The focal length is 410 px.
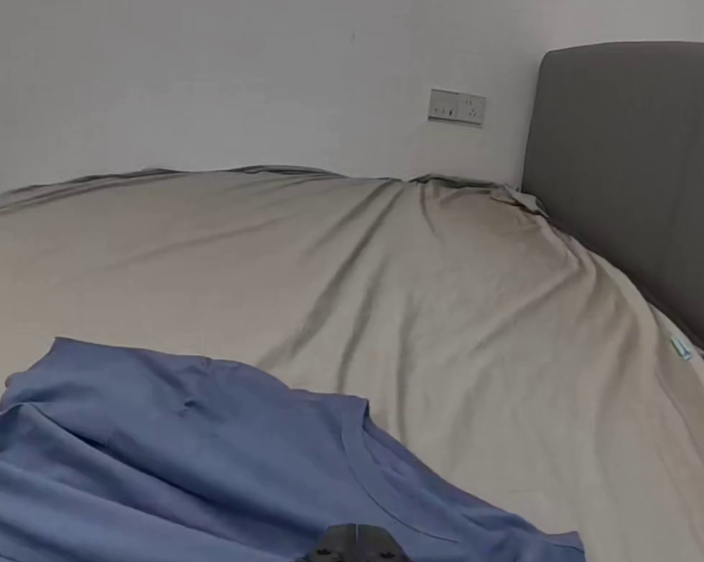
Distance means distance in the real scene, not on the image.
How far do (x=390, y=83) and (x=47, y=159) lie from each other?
48.41 inches

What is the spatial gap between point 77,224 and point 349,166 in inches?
32.48

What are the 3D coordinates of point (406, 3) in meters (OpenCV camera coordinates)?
(0.156, -0.860, 1.084)

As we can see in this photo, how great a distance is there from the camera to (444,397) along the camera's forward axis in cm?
37.3

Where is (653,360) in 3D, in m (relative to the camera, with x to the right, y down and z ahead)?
(0.413, 0.089, 0.455)

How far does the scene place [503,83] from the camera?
1187 millimetres

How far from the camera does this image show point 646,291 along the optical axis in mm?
645

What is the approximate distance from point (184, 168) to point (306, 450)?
1.246 metres

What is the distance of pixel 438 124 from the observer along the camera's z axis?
125.5cm

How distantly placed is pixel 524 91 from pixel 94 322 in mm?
1330

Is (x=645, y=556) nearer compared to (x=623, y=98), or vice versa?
(x=645, y=556)

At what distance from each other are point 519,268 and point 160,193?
2.947ft

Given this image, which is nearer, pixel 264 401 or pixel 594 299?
pixel 264 401

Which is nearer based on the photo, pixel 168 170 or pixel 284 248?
pixel 284 248

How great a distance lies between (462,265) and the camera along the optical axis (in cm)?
67.4

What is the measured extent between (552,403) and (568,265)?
457 millimetres

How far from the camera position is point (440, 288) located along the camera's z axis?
1.931ft

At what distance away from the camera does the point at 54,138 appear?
1.198 meters

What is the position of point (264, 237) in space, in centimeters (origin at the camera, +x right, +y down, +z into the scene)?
(-15.7, -8.2, 73.4)

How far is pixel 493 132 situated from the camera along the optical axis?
125.9cm

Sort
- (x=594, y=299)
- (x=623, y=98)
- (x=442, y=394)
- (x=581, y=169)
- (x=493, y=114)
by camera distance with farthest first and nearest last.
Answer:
(x=493, y=114) → (x=581, y=169) → (x=623, y=98) → (x=594, y=299) → (x=442, y=394)

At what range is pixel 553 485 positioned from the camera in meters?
0.279

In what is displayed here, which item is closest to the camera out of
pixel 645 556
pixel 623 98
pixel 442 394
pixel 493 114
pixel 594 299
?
pixel 645 556
